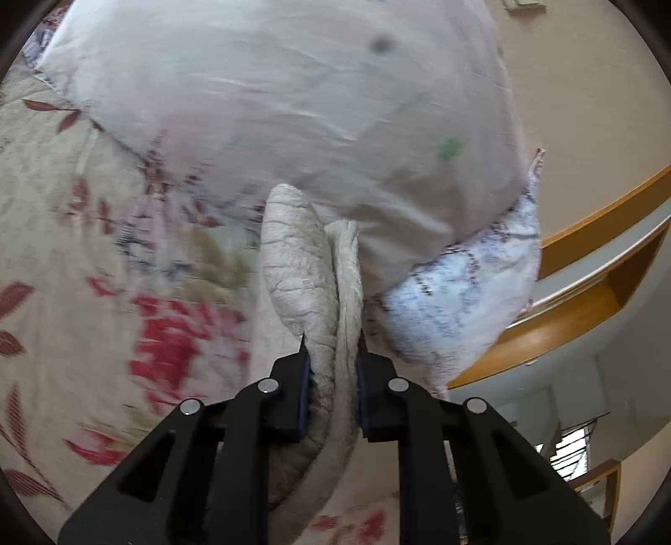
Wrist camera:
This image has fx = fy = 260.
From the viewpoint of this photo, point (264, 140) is 138mm away.
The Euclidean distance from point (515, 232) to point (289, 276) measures 412mm.
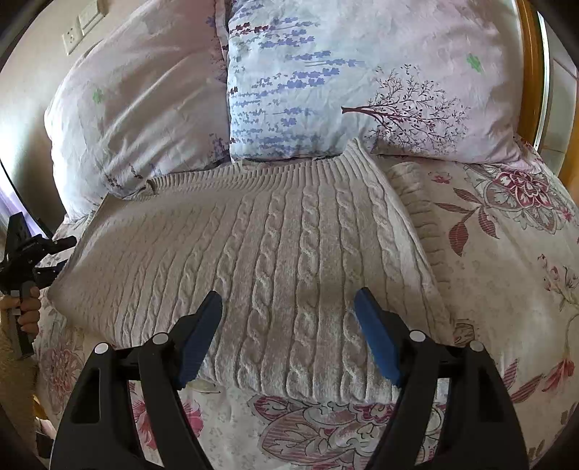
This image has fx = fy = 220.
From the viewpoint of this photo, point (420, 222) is 151mm away.
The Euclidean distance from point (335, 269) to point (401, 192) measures 93mm.
